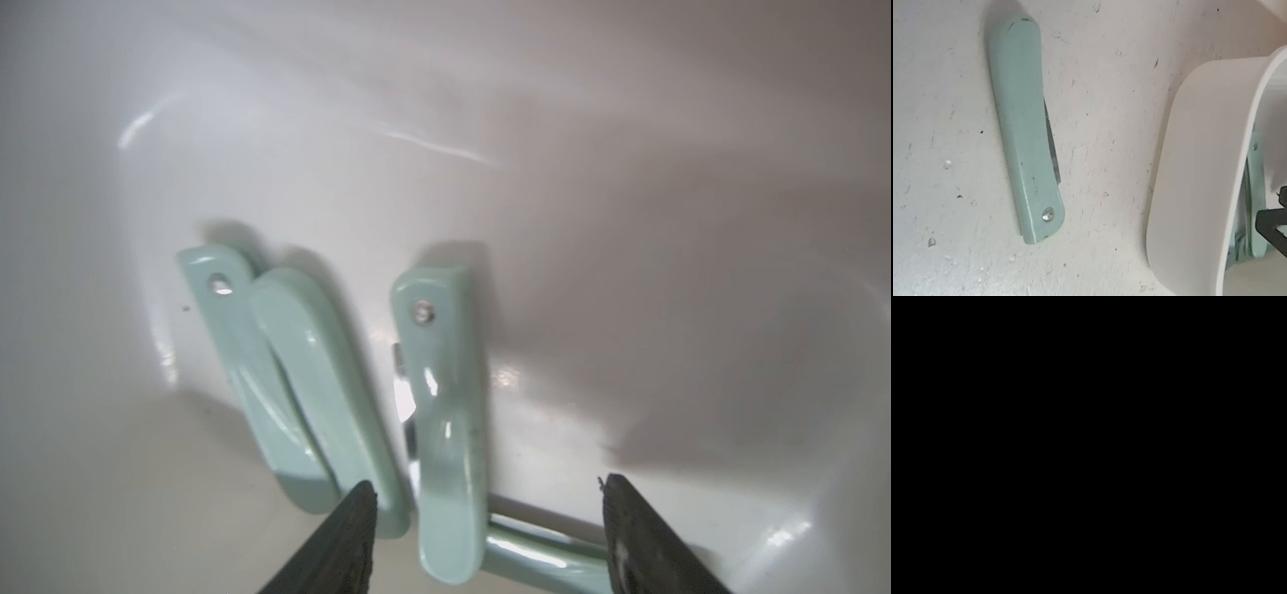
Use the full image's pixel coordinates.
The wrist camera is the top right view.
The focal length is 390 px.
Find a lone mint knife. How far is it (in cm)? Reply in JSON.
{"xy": [1027, 127], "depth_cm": 18.0}
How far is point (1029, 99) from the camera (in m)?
0.18
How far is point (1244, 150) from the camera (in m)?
0.21
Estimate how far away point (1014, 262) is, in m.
0.19
